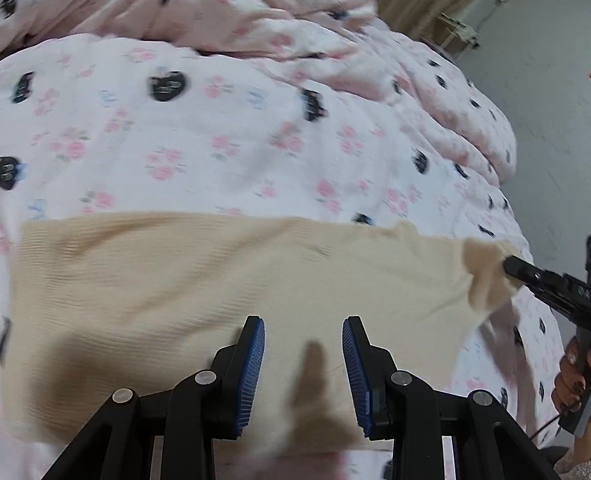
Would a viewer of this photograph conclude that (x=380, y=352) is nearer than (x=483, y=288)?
Yes

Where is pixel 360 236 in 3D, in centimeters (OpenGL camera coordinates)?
(5.1, 0.3, -21.5)

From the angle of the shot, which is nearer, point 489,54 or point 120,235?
point 120,235

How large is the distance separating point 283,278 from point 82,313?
0.369 ft

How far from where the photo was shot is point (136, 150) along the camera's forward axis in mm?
157

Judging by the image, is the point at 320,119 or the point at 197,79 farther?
the point at 320,119

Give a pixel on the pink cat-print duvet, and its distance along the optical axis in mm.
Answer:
(217, 146), 189 mm

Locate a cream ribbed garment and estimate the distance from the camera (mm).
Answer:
[189, 283], 131 mm

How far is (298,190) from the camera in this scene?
0.716ft

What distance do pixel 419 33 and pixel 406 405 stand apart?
221.8 cm

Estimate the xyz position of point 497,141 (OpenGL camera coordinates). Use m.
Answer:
(0.464, 0.235, -0.495)

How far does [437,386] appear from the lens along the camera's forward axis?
0.165 metres

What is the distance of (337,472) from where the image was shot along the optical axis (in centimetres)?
10.9

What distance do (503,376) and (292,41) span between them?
432 mm

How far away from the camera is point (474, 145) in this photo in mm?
474

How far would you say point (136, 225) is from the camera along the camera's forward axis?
12.7 centimetres

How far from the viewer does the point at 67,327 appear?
0.088 meters

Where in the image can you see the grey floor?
(573,137)

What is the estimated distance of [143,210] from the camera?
147mm

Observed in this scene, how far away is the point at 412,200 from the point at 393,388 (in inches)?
9.85
